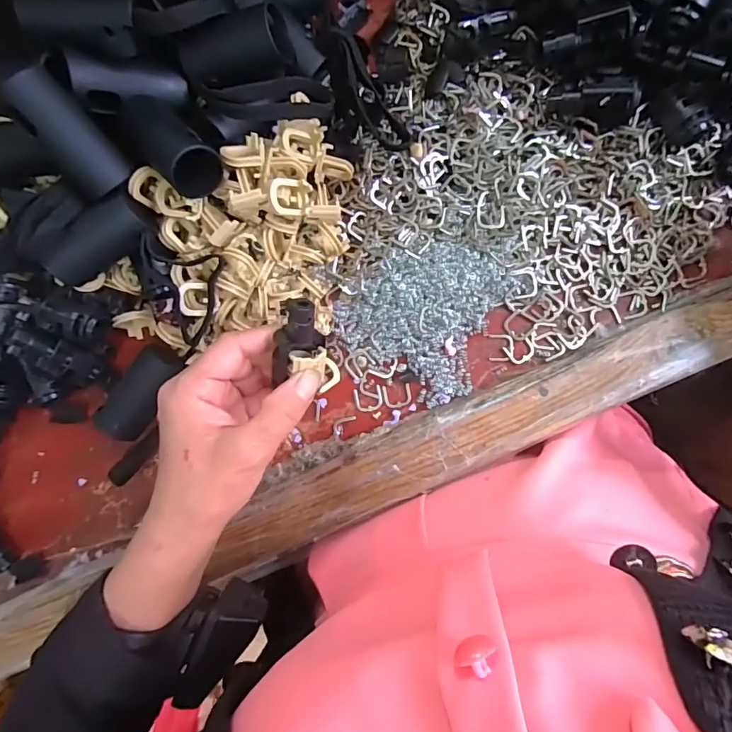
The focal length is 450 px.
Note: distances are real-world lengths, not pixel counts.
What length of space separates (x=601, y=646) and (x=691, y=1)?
0.326 meters

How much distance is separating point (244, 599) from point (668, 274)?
0.340m

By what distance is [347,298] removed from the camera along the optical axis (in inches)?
12.46

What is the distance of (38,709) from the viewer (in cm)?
23.5

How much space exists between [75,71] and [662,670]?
1.214ft

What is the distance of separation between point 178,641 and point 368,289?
0.230 m

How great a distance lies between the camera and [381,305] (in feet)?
0.997

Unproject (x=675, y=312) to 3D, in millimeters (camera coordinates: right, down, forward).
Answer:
(205, -35, 280)

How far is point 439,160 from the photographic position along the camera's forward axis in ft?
0.996

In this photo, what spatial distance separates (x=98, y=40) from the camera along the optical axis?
0.255 meters

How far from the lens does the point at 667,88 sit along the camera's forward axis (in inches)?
10.54

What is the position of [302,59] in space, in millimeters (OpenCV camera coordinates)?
(-38, -192, 287)

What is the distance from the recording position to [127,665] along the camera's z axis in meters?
0.233

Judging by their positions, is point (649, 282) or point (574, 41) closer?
point (574, 41)

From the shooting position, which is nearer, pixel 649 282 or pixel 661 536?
pixel 661 536

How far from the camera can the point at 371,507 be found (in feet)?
0.996

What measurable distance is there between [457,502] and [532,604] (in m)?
0.119

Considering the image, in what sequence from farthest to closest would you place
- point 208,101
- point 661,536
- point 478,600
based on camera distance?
1. point 208,101
2. point 661,536
3. point 478,600

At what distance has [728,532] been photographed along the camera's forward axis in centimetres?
30.0

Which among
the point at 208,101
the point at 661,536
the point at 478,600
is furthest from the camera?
the point at 208,101

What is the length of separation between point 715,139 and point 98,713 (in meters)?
0.477

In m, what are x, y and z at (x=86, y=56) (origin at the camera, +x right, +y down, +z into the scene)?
(-0.149, -0.168, 0.258)
